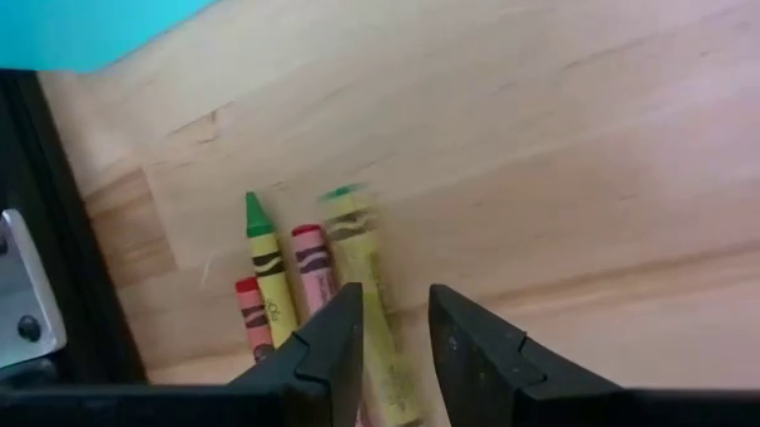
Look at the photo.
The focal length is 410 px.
Question: If the dark frame rail at <69, 237> shifted slightly right in the frame, would the horizontal distance between the dark frame rail at <69, 237> and the green crayon at <262, 257> shrink?
Answer: yes

Question: Which would be the incorrect pick if the instruction was 'take the one on the right in this view', the green crayon at <262, 257> or the dark frame rail at <69, 237>?
Answer: the dark frame rail

